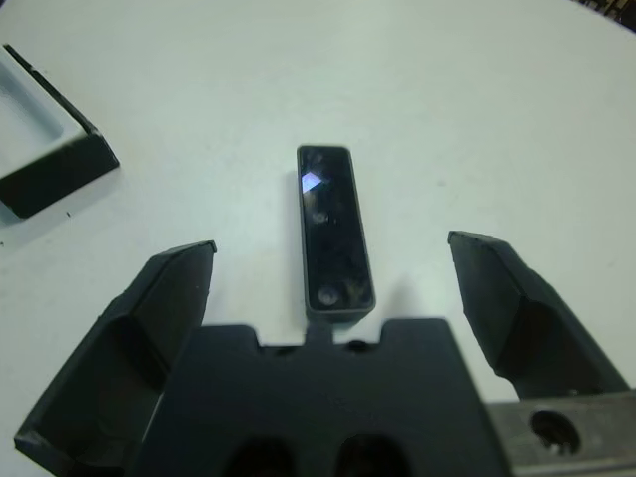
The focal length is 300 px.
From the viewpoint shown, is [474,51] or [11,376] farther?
[474,51]

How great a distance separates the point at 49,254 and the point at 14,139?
0.254 feet

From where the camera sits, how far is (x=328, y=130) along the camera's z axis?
7.20 inches

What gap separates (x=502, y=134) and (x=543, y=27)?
203mm

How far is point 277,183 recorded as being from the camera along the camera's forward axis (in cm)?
15.7

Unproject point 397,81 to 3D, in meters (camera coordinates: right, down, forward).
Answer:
(0.057, -0.113, 0.217)

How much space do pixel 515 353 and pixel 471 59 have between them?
255 mm

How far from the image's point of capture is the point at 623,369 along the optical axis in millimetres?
118

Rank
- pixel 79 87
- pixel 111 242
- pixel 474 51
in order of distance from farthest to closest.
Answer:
pixel 474 51 → pixel 79 87 → pixel 111 242

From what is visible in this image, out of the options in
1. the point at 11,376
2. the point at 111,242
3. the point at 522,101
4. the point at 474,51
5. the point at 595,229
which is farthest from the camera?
the point at 474,51

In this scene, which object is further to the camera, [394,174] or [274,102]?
[274,102]

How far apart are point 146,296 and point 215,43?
21.6 cm

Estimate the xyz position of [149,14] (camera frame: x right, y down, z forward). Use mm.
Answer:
(-129, -172, 236)

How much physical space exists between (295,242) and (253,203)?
0.031 m

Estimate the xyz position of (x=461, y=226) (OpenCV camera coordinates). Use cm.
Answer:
(7.5, -0.6, 15.2)

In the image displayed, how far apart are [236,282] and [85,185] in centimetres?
9.0

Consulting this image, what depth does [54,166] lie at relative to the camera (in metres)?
0.129

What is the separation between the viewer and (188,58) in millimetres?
210

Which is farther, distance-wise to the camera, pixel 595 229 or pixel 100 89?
pixel 100 89

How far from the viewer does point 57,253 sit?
126 millimetres

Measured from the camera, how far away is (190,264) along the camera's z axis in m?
0.096

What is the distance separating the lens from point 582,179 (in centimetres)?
18.1

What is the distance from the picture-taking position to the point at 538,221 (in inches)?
6.26
